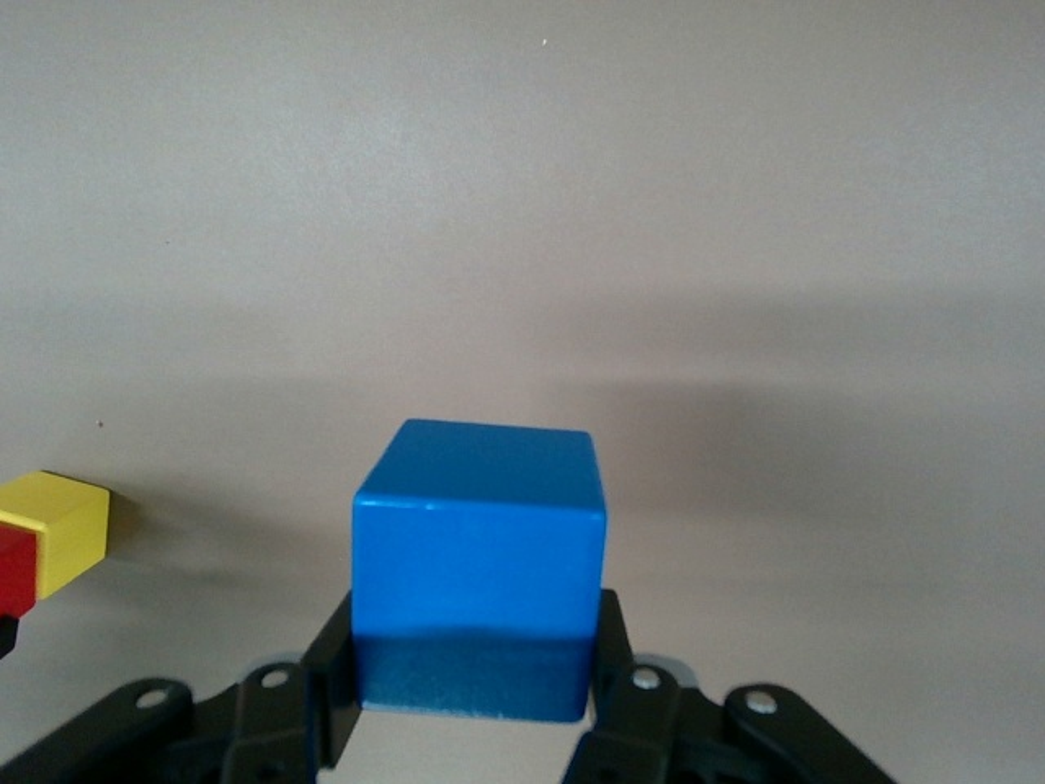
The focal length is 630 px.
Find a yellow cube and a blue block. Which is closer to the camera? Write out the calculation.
Yellow cube: at (67, 510), depth ≈ 35.9 cm
Blue block: at (477, 518), depth ≈ 12.9 cm
Comparison: 12.9 < 35.9
Answer: blue block
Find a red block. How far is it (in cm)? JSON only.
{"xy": [17, 543], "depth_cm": 32.6}
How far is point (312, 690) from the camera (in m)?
0.119
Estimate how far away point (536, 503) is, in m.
0.129
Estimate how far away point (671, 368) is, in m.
0.335
